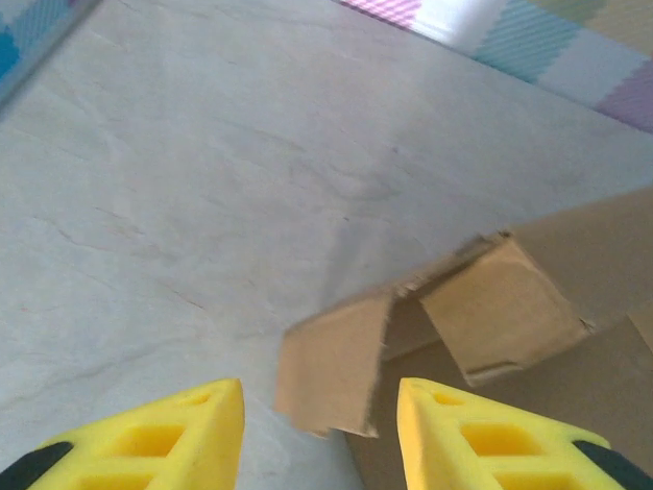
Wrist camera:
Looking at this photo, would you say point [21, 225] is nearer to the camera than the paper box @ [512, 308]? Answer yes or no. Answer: no
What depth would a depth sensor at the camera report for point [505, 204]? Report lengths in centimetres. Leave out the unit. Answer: 41.5
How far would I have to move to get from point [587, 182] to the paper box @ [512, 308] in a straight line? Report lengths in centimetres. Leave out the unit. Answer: 38.7
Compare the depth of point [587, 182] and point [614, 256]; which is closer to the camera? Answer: point [614, 256]
